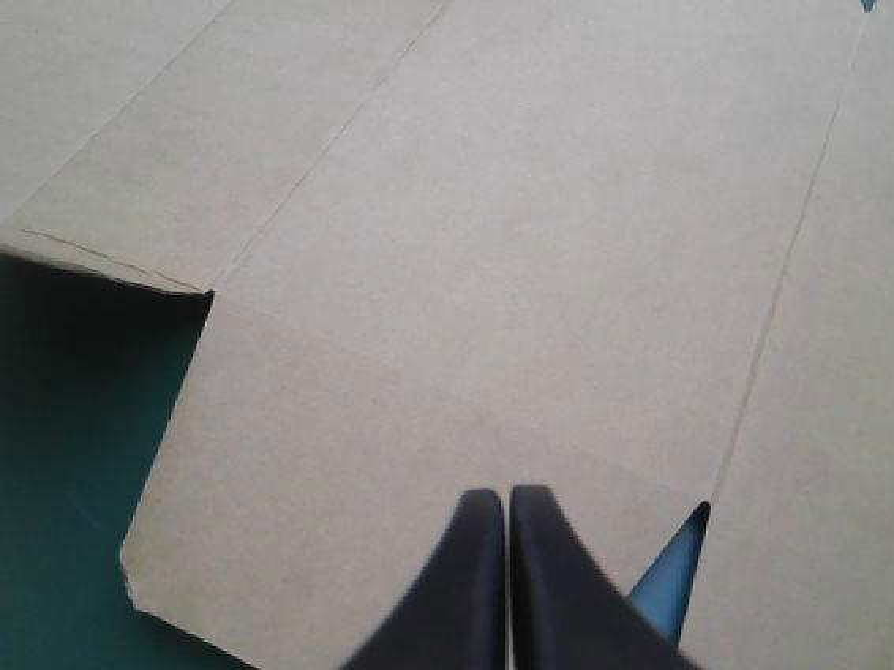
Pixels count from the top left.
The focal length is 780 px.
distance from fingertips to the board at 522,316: 0.156 metres
